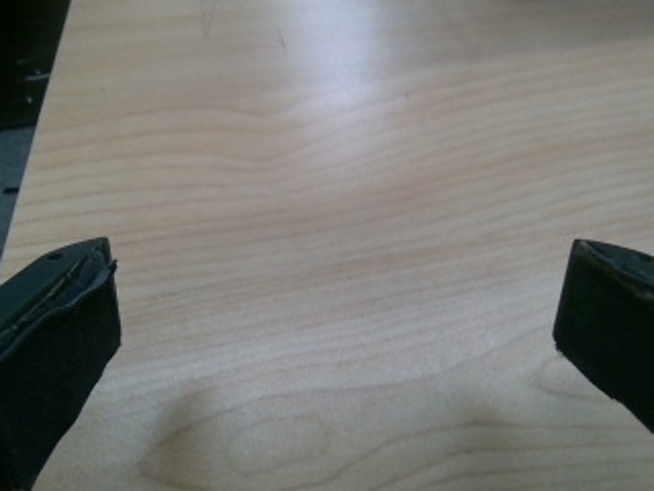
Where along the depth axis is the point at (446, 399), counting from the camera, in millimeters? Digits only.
121
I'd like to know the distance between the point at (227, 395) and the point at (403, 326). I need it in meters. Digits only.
0.054
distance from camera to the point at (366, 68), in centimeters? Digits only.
20.1
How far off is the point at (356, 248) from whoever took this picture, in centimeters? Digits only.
14.8
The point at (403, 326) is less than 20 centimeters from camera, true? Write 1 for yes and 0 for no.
1
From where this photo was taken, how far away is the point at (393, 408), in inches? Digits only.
4.7
